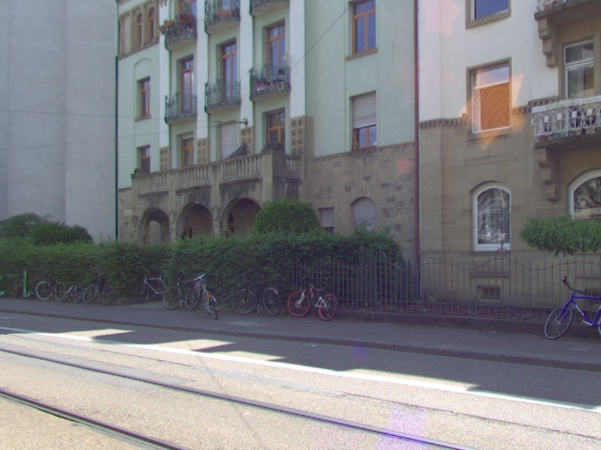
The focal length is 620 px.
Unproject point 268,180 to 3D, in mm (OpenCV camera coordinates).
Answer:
(-1087, -1568, 22747)

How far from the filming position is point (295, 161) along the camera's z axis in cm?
2361

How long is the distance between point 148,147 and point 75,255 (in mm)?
9972

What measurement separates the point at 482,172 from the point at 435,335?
8.65 m

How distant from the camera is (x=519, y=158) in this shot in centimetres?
1777

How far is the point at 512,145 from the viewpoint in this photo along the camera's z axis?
1794 centimetres

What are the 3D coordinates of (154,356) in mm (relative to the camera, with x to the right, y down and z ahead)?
(-2340, 2088, 10414)

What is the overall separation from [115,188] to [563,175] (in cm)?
2507

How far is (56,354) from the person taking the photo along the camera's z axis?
10641 millimetres

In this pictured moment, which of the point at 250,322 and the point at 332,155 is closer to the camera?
the point at 250,322

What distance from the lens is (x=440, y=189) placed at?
1948 cm

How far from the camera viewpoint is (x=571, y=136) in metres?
15.2

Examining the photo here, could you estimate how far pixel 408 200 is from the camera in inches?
811

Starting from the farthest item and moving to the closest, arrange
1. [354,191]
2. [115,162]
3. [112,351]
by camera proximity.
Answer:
[115,162]
[354,191]
[112,351]

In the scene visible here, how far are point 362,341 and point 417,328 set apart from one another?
6.90ft

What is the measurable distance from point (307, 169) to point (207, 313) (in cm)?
843

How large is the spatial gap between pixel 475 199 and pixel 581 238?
291 inches

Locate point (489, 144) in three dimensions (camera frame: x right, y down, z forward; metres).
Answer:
(5.80, -2.42, 18.53)

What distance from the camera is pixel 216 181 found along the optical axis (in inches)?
981

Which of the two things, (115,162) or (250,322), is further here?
(115,162)

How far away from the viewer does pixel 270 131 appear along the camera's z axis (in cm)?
2574

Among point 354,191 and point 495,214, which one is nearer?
point 495,214

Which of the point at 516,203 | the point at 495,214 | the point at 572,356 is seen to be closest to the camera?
the point at 572,356
